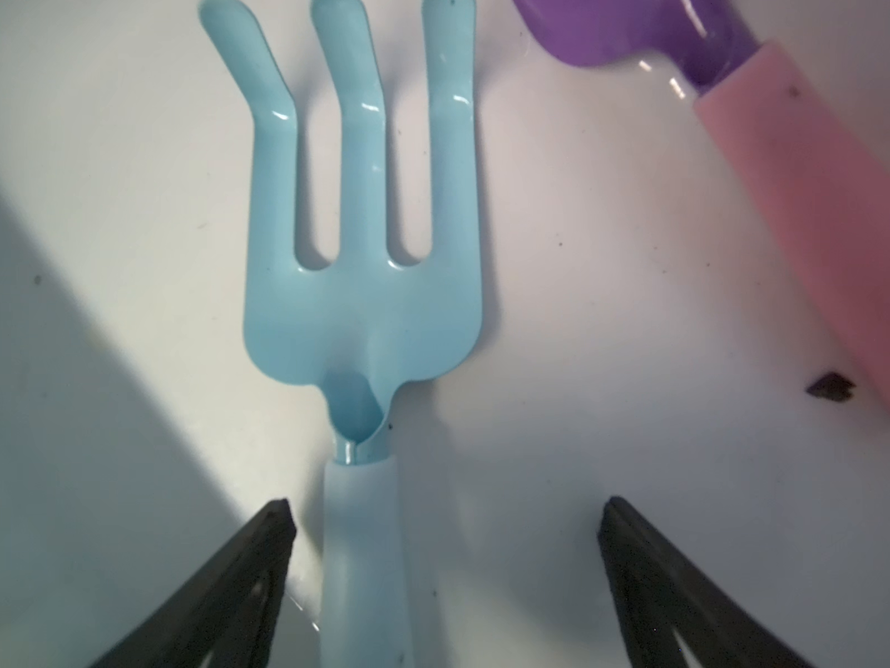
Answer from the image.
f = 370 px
Operator: The pink handle located at (857, 231) left of the gripper? Reply YES or NO.
Robot: NO.
Operator: Which direction and how far sideways to align the fingertips with the light blue three-tined hand rake located at (364, 301), in inches? Tell me briefly.
Robot: Approximately 0.8in to the left.
Operator: Which way in the onboard image, up or down, gets the tool pointing at the pink handle located at (857, 231)? Answer in a sentence.
Robot: That's a move up.
